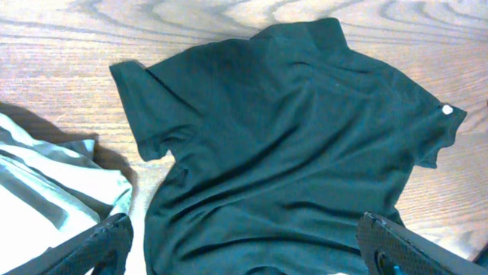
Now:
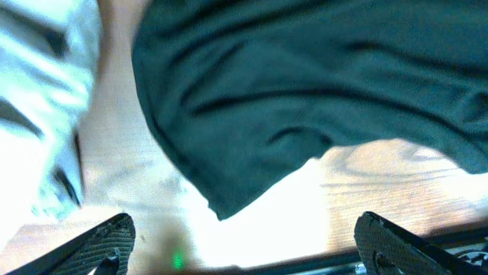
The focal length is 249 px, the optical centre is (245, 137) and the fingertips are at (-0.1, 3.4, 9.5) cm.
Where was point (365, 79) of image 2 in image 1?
[304, 227]
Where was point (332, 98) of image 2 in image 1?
[283, 243]
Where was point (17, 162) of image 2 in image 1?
out of view
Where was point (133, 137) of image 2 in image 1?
out of view
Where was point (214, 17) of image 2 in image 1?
[200, 194]
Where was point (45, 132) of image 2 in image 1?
out of view
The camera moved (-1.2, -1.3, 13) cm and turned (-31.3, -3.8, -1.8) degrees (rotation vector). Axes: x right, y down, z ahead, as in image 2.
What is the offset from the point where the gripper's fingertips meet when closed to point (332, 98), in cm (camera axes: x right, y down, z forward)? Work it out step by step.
Match in image 1: (283, 243)
Lens distortion: small
Without the rotation = (283, 243) rotated by (31.3, 3.8, 1.8) degrees = (296, 103)
Shift in x = 296 - 332 = -36 px
Pixels from centre = 296 - 245 = 51 px
Depth = (focal length · move right - pixels from centre · move ahead) / shift = (249 · (-1.2) - 51 · 13) / (-36) = (-298.8 - 663) / (-36) = -961.8 / (-36) = 26.7 cm
Right of the camera = (x - centre x) · depth / focal length = (332 - 245) · 26.7 / 249 = 9.3 cm
Down from the camera = (y - centre y) · depth / focal length = (98 - 137) · 26.7 / 249 = -4.2 cm
Offset = (right, down, depth) - fingertips = (9.3, -4.2, 26.7) - (-0.1, 3.4, 9.5) = (9.4, -7.6, 17.2) cm
Is that point where the fingertips would close? no
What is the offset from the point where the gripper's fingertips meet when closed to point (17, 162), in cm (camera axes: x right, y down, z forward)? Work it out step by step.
Match in image 1: out of view, so can't triangulate
Depth ≈ 19.0 cm
Right of the camera ≈ -17.7 cm
Down from the camera ≈ 1.9 cm
Offset = (right, down, depth) - fingertips = (-17.7, 1.9, 19.0) - (-0.1, 3.4, 9.5) = (-17.6, -1.5, 9.5) cm
Is that point where the fingertips would close? no
